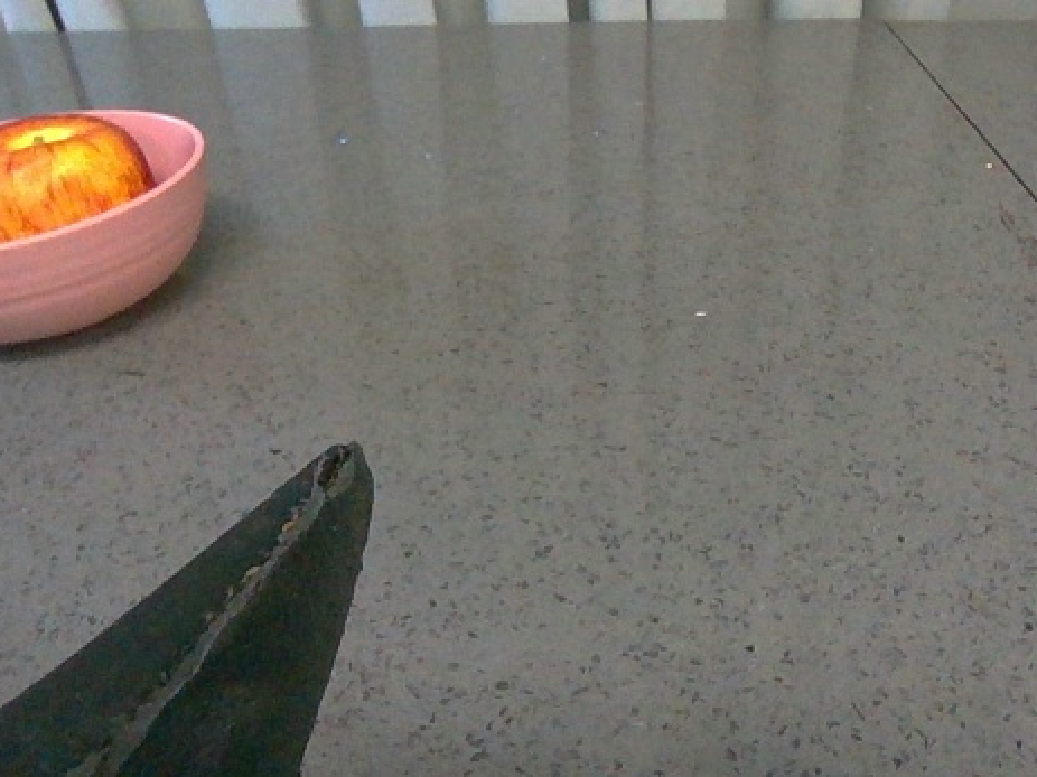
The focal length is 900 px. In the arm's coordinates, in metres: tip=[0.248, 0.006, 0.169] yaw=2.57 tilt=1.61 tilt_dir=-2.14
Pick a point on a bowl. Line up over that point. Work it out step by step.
Bowl: at (41, 285)
Where the gripper would land: below the picture
Error right in the picture: about -0.208 m
Error up in the picture: about 0.177 m
Picture right, in the arm's axes = (cos(yaw), sin(yaw)) = (cos(2.57), sin(2.57)) = (-0.841, 0.541)
Picture up, in the arm's axes = (-sin(yaw), cos(yaw)) = (-0.541, -0.841)
Move = error right * picture right + error up * picture up = -0.208 * (-0.841, 0.541) + 0.177 * (-0.541, -0.841) = (0.079, -0.261) m
Target = tip + move = (0.248, 0.006) + (0.079, -0.261) = (0.327, -0.255) m
Length of the move = sqrt(0.079^2 + (-0.261)^2) = 0.273 m
Lined up before the move (within 0.02 m)? 0.273 >= 0.02, so no
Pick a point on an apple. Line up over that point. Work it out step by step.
Apple: at (36, 173)
Where the gripper would land: below the picture
Error right in the picture: about -0.235 m
Error up in the picture: about 0.230 m
Picture right, in the arm's axes = (cos(yaw), sin(yaw)) = (cos(2.57), sin(2.57)) = (-0.841, 0.541)
Picture up, in the arm's axes = (-sin(yaw), cos(yaw)) = (-0.541, -0.841)
Move = error right * picture right + error up * picture up = -0.235 * (-0.841, 0.541) + 0.230 * (-0.541, -0.841) = (0.073, -0.321) m
Target = tip + move = (0.248, 0.006) + (0.073, -0.321) = (0.321, -0.315) m
Length of the move = sqrt(0.073^2 + (-0.321)^2) = 0.329 m
Lined up before the move (within 0.02 m)? 0.329 >= 0.02, so no
